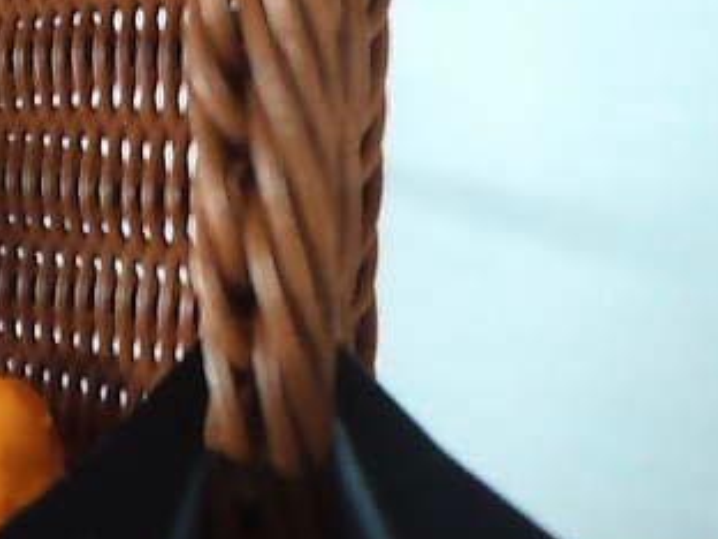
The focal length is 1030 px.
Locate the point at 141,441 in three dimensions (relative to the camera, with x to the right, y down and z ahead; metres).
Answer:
(-0.021, 0.016, 0.099)

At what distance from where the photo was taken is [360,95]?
0.359 ft

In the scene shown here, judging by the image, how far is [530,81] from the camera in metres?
0.31

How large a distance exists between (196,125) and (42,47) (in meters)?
0.11

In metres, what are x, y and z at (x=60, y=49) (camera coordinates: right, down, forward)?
(-0.058, -0.042, 0.194)

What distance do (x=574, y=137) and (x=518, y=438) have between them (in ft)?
0.28

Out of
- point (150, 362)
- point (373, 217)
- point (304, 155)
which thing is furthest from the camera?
point (150, 362)

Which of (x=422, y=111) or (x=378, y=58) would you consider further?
(x=422, y=111)

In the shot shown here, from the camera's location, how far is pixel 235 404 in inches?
4.13

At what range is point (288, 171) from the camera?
102 millimetres

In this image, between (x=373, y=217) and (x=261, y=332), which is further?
(x=373, y=217)

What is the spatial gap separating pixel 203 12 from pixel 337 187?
22 millimetres

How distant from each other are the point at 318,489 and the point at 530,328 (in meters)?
0.20

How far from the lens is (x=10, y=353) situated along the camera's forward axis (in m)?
0.21

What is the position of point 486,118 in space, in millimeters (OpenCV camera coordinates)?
(38, -45, 313)

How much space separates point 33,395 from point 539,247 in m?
0.16

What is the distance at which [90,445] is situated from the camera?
195 millimetres

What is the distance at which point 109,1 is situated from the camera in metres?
0.19

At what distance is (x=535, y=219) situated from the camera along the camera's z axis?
0.987 feet

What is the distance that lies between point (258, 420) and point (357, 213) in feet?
0.08

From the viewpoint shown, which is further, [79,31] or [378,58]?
[79,31]

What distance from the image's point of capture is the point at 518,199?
30.4 centimetres

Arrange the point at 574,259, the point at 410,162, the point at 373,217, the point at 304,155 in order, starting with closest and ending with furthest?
the point at 304,155 < the point at 373,217 < the point at 574,259 < the point at 410,162
